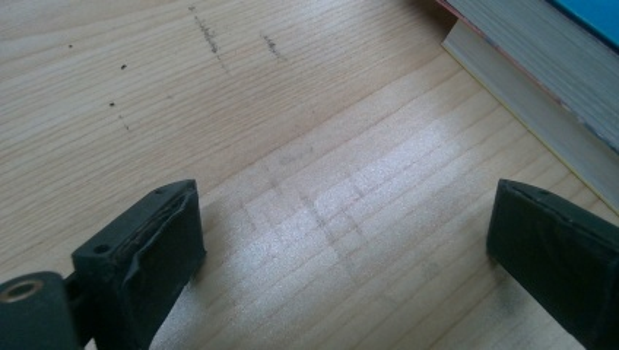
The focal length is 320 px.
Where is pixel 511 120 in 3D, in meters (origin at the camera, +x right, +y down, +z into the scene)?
(0.074, -0.020, 0.115)

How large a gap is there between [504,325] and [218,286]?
0.278ft

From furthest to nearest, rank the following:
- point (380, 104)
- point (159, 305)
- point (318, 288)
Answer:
point (380, 104)
point (318, 288)
point (159, 305)

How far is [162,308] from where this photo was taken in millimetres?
68

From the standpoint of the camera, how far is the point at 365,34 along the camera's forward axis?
13.1cm

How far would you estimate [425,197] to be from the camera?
105 mm

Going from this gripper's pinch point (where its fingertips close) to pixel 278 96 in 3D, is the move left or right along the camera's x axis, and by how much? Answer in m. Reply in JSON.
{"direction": "left", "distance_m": 0.022}

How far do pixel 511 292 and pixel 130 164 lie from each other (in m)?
0.13

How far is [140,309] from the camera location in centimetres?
6.1

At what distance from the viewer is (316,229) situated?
0.10 metres

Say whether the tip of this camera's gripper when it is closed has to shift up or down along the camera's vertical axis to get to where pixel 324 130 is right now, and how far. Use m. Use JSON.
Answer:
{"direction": "up", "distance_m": 0.024}

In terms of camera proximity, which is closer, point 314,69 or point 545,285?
point 545,285

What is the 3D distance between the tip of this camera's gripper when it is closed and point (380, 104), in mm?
38

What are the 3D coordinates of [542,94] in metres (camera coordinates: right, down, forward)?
(0.076, -0.027, 0.103)

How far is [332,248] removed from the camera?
100 millimetres

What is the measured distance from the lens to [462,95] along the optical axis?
0.12 m

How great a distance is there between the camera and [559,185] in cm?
10.6

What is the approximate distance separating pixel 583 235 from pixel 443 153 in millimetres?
55

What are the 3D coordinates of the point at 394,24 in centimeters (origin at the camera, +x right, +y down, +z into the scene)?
(3.6, -6.4, 13.3)

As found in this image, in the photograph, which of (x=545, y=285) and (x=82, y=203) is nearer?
(x=545, y=285)

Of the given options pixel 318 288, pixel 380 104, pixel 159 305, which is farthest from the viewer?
pixel 380 104

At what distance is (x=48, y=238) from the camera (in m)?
0.10

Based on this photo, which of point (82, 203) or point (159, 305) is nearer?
point (159, 305)

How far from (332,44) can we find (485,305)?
0.11 m

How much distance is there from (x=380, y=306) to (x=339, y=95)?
0.246ft

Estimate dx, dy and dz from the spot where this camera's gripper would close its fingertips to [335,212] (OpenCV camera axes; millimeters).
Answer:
(-1, 5, -10)

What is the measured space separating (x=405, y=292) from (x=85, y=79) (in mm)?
142
